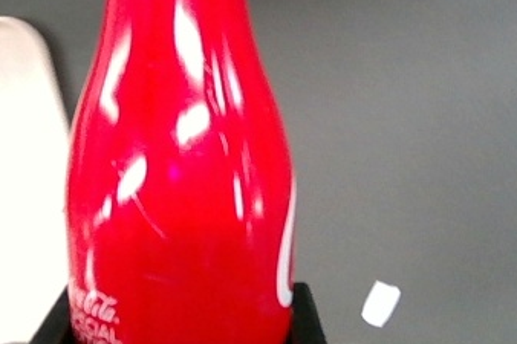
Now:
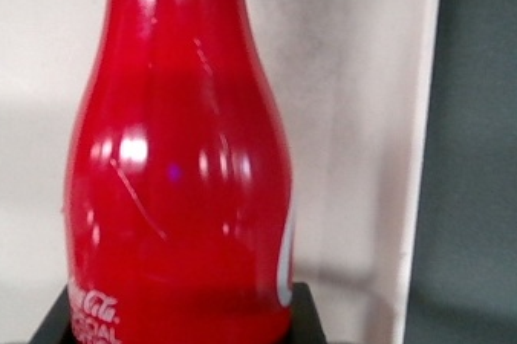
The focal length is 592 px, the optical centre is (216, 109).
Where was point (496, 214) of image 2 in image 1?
hidden
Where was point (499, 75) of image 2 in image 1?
hidden
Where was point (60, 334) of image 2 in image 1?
on the gripper
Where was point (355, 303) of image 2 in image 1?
hidden
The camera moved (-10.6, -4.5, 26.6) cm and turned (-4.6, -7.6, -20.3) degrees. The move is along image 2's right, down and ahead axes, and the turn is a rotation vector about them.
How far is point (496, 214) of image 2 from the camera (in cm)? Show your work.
In image 1: hidden, so can't triangulate
Estimated depth ≈ 16.5 cm
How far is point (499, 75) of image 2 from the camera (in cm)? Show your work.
In image 1: hidden, so can't triangulate
Estimated depth ≈ 16.4 cm
